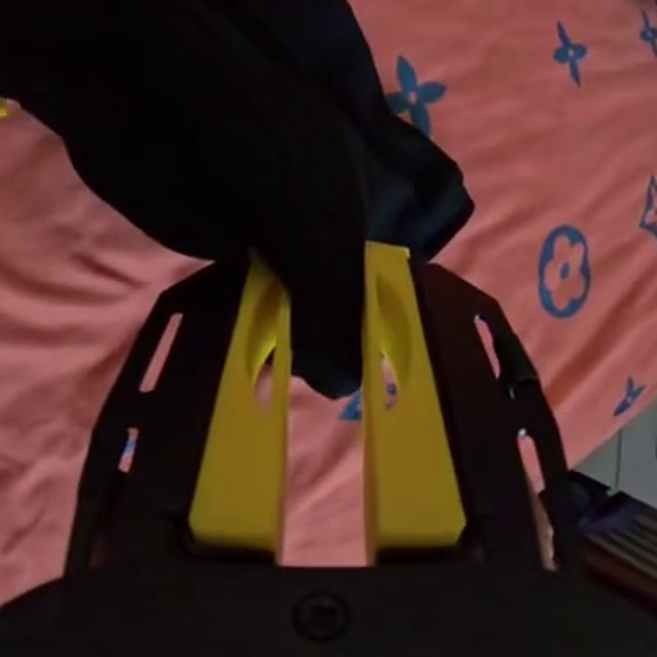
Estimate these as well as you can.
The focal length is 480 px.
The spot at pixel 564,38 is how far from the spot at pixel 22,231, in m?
0.438 metres

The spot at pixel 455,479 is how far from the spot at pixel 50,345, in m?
0.234 metres

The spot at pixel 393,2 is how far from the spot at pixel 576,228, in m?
0.243 metres

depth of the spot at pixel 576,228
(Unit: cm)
Depth: 37.6 centimetres.

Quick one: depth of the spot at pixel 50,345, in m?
I'd say 0.233 metres.

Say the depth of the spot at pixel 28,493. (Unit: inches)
Looks like 9.6 inches.

